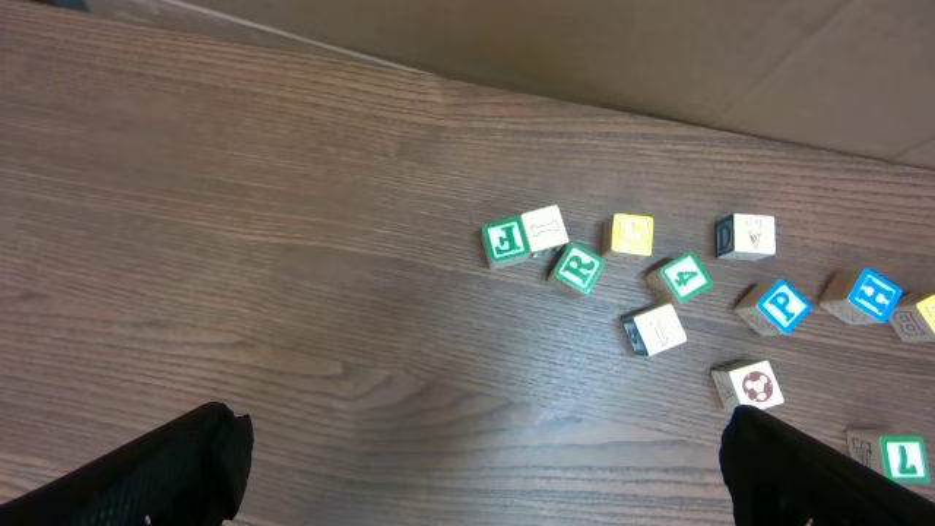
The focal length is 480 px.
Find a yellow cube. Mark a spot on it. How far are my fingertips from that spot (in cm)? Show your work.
Where the fingertips would meet: pixel (464, 432), depth ≈ 9.5 cm
Yellow cube: pixel (628, 231), depth ≈ 35.5 cm
Ahead = object depth - fingertip depth = 35.5 - 9.5 = 26.0 cm
Right of the fingertips ≈ 12.1 cm
Down from the fingertips ≈ -5.8 cm
Straight-line distance = √(ahead² + right² + down²) = √(26.0² + 12.1² + (-5.8)²) = 29.3 cm
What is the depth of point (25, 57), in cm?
42.3
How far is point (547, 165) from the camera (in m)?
0.40
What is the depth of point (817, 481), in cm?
6.6
